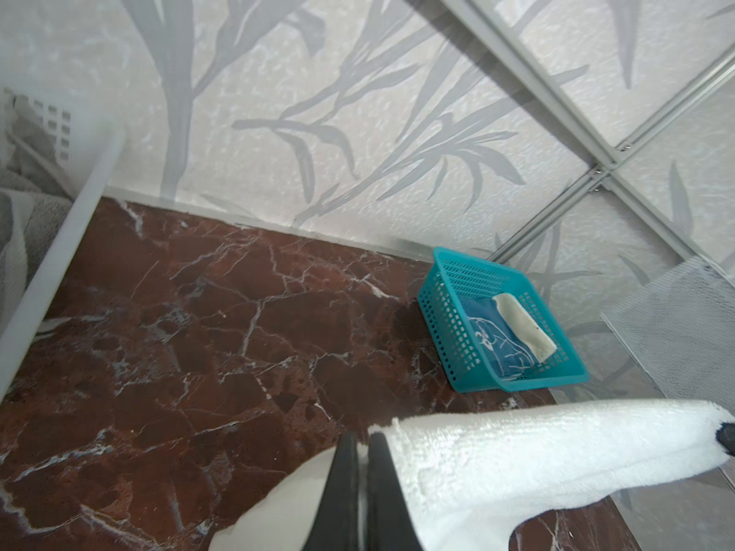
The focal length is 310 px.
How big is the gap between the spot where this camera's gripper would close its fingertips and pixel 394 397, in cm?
39.0

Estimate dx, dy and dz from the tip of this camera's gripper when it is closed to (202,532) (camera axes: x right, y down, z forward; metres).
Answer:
(-0.141, 0.156, 0.171)

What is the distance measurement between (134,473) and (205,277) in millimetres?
209

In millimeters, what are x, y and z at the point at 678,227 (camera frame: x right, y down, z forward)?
(627, -90, 625)

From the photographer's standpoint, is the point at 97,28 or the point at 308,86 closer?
the point at 97,28

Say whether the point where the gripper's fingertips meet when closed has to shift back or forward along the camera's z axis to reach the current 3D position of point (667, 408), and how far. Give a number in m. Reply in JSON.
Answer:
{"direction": "forward", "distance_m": 0.135}

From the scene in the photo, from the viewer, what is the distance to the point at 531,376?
66.5 cm

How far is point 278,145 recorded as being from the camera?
17.96 inches

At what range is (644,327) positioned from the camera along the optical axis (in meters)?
0.581

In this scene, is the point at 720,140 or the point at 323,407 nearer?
the point at 323,407

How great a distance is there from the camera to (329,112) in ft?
1.460

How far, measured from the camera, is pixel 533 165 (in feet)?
2.189

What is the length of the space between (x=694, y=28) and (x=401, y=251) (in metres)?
0.615

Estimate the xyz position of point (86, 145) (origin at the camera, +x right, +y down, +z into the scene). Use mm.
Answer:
(-303, -131, 331)

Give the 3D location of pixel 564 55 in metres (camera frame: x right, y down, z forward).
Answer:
(0.312, -0.326, 0.489)

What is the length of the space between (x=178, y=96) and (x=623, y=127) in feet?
2.713

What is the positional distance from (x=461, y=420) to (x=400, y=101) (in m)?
0.451

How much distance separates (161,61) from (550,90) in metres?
0.541

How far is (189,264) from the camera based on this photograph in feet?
1.315

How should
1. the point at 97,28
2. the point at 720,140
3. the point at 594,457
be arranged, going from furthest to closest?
the point at 720,140 > the point at 97,28 > the point at 594,457

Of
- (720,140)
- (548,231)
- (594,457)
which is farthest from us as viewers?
(548,231)

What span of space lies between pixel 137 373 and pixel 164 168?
10.54 inches

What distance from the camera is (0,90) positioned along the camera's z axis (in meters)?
0.292

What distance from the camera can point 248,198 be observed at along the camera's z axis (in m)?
0.508

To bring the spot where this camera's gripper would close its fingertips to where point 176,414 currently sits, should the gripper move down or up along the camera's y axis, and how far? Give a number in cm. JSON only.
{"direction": "down", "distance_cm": 7.7}

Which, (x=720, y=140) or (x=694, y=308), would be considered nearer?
(x=694, y=308)

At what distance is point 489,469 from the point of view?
0.127 meters
